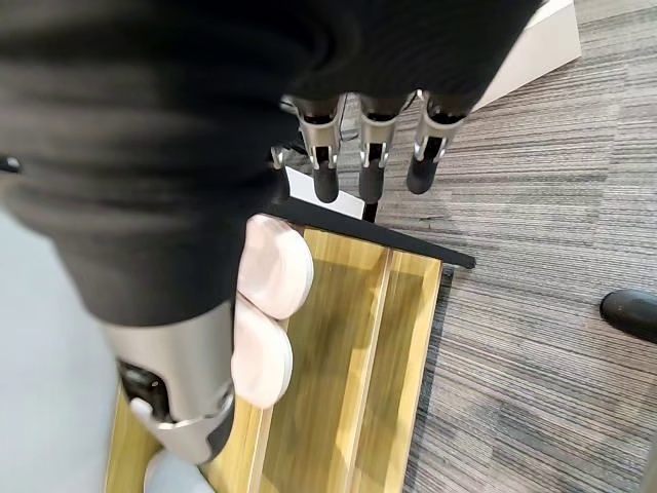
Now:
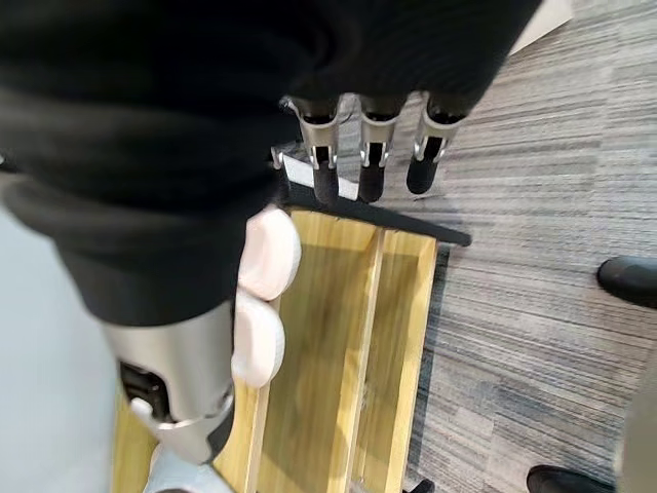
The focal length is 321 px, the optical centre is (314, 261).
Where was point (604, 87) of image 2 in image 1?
[610, 124]
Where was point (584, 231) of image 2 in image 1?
[588, 262]
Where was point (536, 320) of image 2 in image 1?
[538, 348]
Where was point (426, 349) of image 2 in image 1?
[427, 370]
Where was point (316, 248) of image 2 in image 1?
[323, 263]
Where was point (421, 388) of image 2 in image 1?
[420, 409]
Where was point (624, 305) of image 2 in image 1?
[626, 338]
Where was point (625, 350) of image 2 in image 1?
[627, 383]
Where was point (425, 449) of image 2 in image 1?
[421, 471]
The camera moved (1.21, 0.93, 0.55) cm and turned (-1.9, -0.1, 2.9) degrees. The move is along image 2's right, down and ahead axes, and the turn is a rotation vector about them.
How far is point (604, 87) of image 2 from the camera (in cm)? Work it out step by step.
Same point in image 1: (610, 124)
Lens distortion: small
With the camera's turn undone = (610, 124) rotated by (1.9, 0.1, -2.9) degrees = (608, 96)
Shift in y = 96 − 87 = 9 px, too small to triangulate
Depth by eye ≈ 49.0 cm
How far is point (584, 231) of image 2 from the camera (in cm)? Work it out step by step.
Same point in image 1: (588, 262)
Lens distortion: small
With the camera's turn undone = (588, 262) rotated by (1.9, 0.1, -2.9) degrees = (589, 237)
Shift in y = 237 − 231 = 6 px, too small to triangulate
Depth by eye ≈ 50.4 cm
